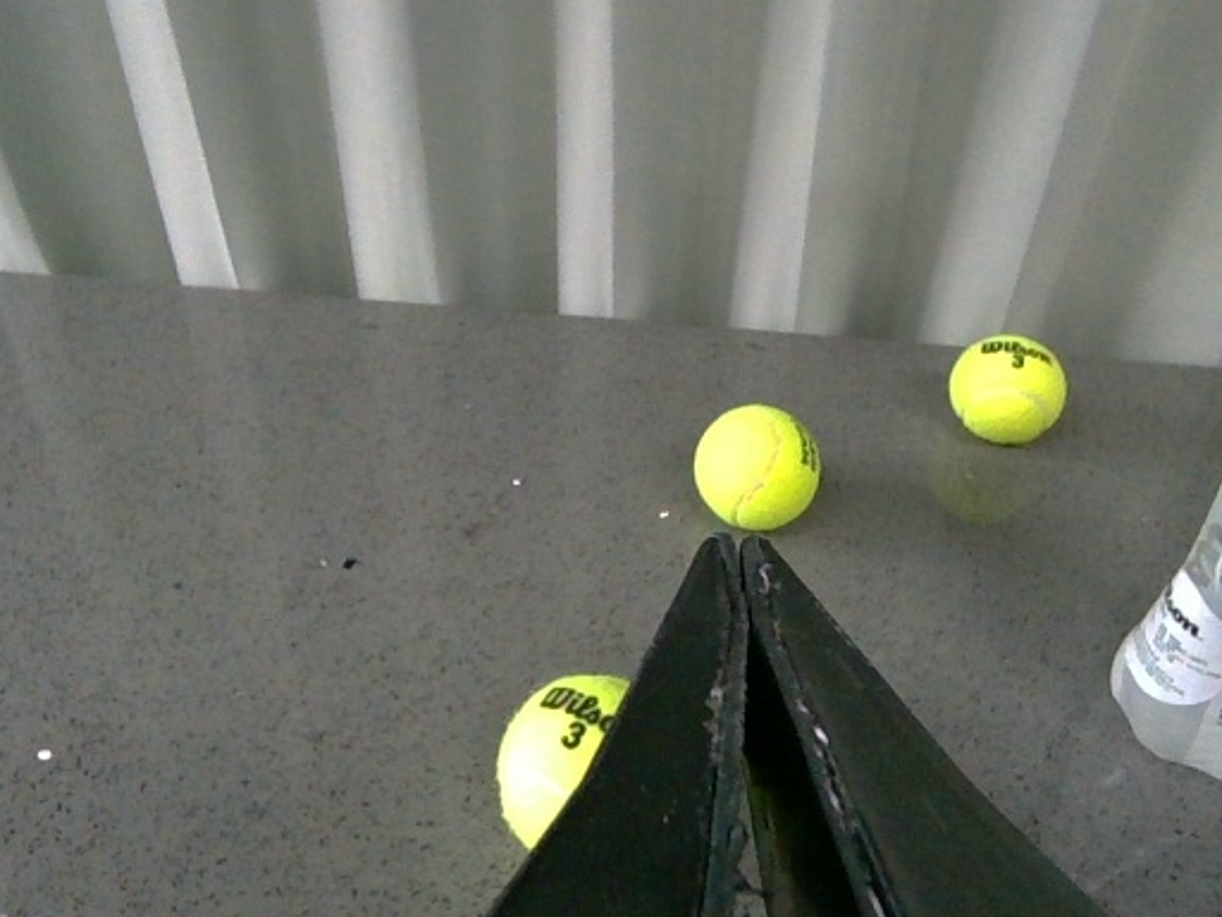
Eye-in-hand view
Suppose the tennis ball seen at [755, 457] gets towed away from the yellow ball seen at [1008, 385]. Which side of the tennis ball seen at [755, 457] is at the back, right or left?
right

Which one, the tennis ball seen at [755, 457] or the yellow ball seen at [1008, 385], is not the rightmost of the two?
the tennis ball

